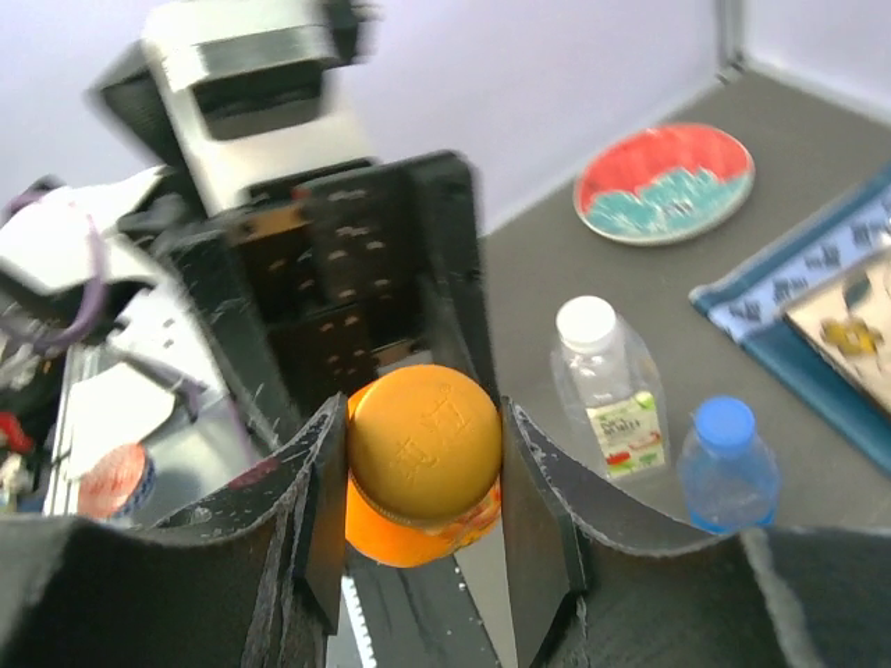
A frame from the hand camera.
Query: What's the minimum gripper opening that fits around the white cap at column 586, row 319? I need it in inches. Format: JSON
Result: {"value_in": 1.7}
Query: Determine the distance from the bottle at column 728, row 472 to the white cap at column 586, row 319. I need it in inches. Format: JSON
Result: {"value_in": 5.3}
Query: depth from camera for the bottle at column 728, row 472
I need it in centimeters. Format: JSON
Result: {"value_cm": 34.0}
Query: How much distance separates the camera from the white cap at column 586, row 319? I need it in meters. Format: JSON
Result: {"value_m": 0.390}
